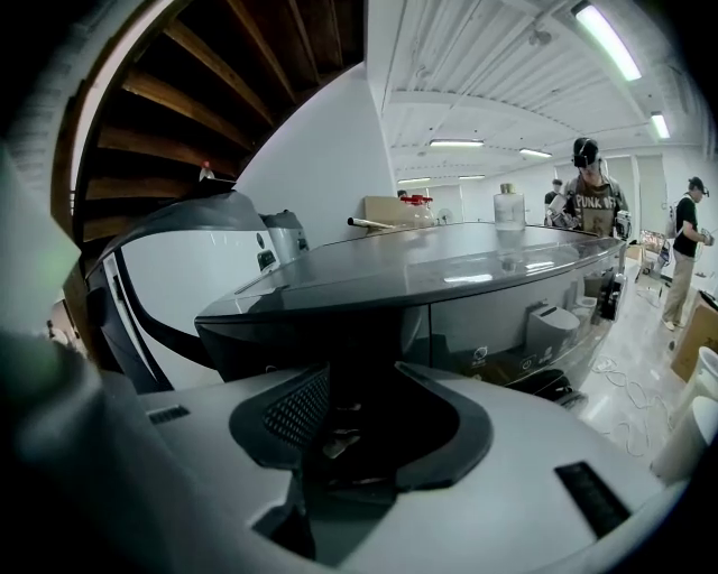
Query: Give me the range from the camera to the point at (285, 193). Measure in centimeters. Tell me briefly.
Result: Estimated at 132 cm.
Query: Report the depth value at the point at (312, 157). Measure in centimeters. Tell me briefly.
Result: The depth is 123 cm.
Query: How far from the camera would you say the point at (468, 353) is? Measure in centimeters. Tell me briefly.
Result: Around 9 cm.
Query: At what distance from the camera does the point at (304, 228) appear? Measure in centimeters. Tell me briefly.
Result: It's roughly 144 cm from the lens.
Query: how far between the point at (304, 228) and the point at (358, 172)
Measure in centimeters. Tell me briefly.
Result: Best guess: 68 cm.
